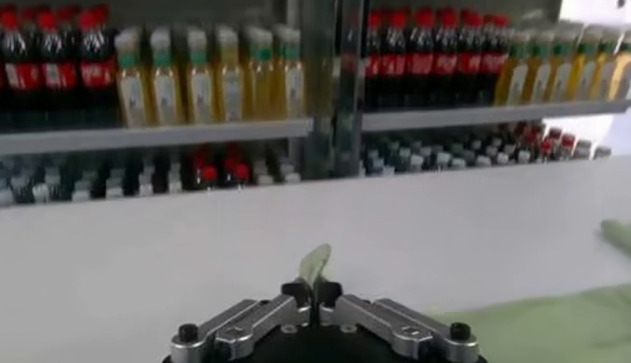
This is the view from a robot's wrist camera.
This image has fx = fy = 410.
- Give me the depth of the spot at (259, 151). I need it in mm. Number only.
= 1208
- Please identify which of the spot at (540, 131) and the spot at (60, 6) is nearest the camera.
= spot at (60, 6)
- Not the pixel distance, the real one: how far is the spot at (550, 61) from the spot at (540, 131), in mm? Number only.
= 277
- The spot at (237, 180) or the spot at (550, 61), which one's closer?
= spot at (237, 180)
